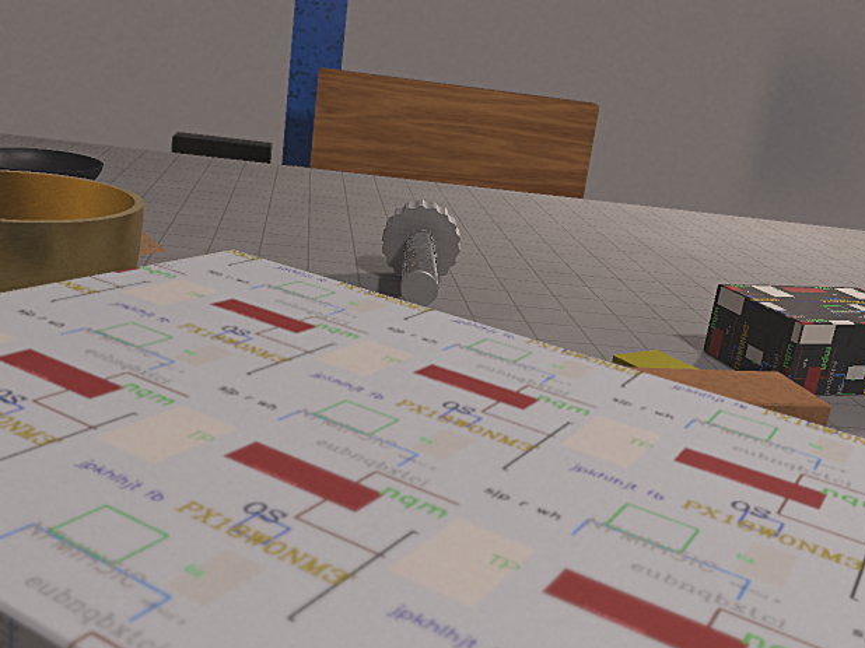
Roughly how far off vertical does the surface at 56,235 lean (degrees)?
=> around 1°
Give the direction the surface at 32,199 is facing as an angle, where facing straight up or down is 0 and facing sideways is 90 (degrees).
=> around 87°
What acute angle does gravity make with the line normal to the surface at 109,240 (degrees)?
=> around 88°
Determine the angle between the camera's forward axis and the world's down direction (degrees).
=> around 73°
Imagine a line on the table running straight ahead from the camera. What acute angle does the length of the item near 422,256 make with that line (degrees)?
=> around 2°
